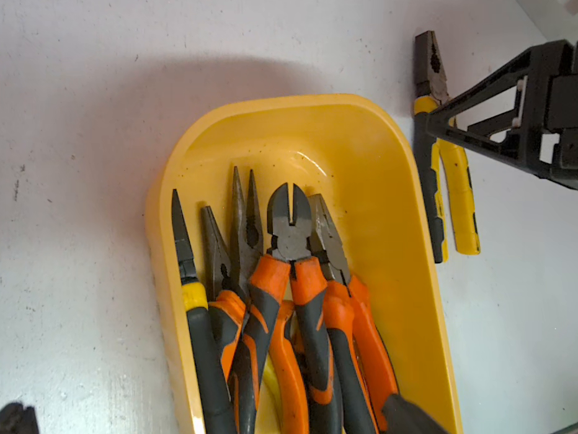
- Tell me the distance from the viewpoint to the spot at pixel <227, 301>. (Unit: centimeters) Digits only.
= 23.3
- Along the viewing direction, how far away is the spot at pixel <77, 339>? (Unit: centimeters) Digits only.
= 20.6
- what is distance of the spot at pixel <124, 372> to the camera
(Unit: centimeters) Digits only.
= 22.1
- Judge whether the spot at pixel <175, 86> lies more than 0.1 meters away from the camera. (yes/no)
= yes
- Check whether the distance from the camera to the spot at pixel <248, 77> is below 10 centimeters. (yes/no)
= no
